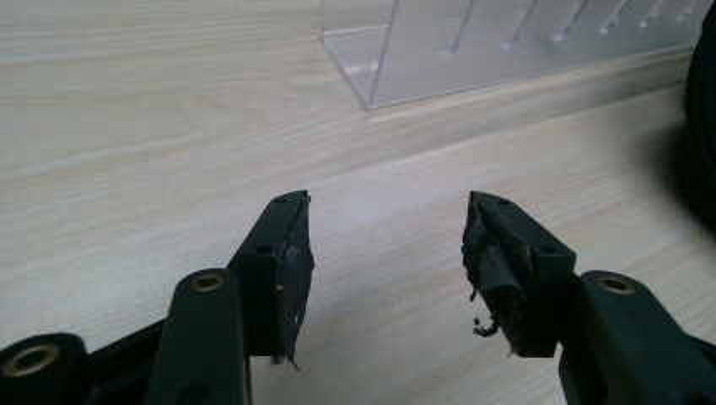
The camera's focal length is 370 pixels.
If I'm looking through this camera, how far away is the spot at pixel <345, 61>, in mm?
209 mm
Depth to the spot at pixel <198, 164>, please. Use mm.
155 mm
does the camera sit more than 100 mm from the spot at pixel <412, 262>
yes
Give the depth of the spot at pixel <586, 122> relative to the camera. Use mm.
222 mm
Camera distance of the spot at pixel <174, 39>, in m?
0.198 m
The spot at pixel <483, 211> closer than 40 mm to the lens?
no
